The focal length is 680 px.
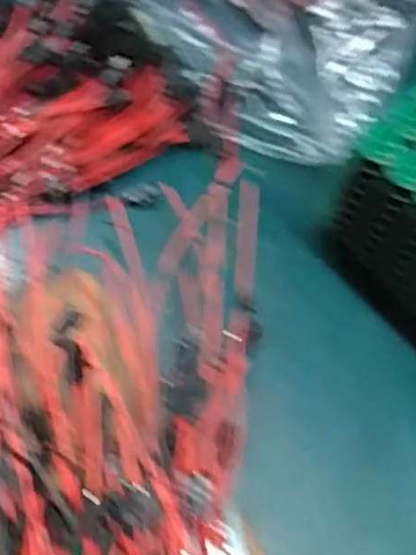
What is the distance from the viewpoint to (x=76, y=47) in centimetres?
38.0

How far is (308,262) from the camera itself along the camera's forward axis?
0.399m

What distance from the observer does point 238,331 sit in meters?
0.311

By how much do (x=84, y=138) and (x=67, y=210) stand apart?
41mm

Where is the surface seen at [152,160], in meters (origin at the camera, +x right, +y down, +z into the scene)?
(-0.033, -0.067, 0.399)

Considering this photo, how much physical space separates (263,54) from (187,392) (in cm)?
20.4

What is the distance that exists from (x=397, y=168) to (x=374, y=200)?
0.070ft

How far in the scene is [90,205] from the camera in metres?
0.376

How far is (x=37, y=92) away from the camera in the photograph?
0.375 metres

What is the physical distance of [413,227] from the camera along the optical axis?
33.0cm

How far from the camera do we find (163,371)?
0.296m

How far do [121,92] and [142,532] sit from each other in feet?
0.803

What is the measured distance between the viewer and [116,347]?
29.2 cm

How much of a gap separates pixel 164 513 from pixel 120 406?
4.7 cm

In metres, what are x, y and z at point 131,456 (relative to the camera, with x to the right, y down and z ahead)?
(-0.032, 0.074, 0.277)

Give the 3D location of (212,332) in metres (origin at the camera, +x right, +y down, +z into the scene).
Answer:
(0.001, 0.025, 0.308)

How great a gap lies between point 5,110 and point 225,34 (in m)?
0.143

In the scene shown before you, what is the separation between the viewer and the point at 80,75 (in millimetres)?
383
